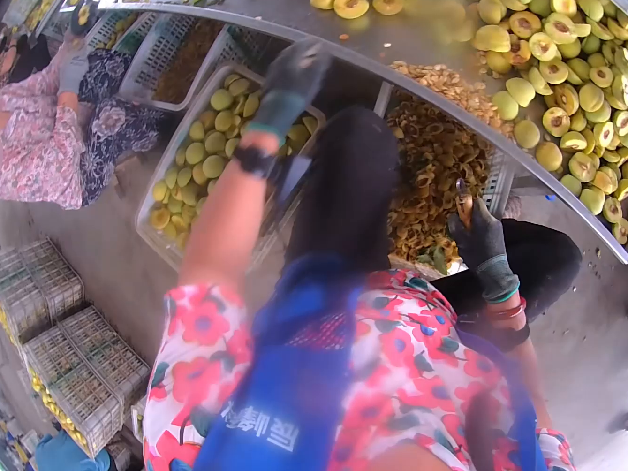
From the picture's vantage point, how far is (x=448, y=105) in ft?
1.294

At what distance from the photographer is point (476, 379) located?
0.766 feet

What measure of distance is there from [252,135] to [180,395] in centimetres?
28.1

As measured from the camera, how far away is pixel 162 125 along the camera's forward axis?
78.2 cm

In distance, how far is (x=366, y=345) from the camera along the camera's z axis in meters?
0.244

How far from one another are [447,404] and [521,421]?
8.5cm

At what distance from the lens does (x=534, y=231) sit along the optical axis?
479mm

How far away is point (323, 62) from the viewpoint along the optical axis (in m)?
0.334

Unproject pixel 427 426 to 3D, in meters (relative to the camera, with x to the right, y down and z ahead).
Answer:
(0.081, 0.147, 0.173)

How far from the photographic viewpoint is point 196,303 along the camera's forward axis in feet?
0.812

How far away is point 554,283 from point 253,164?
521 millimetres

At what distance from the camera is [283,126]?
1.120ft

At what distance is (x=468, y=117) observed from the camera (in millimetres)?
395

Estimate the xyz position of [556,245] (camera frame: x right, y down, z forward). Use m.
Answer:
(0.466, 0.014, 0.413)

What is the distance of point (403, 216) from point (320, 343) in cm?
55.5

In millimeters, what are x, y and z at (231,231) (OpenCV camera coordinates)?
(-99, -5, 335)

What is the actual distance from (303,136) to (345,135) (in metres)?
0.263

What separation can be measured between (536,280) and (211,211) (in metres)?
0.544
